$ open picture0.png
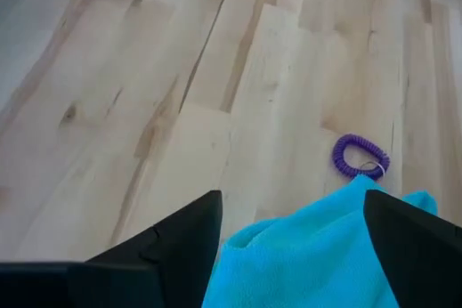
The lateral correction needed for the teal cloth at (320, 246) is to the right.
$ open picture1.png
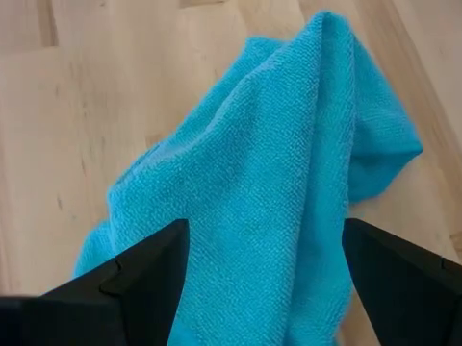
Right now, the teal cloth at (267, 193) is 0.048m from the gripper tips.
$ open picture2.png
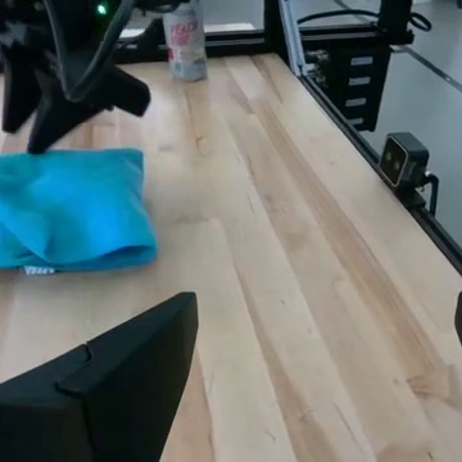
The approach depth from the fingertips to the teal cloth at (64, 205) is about 0.227m.
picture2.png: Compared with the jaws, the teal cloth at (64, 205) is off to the left.
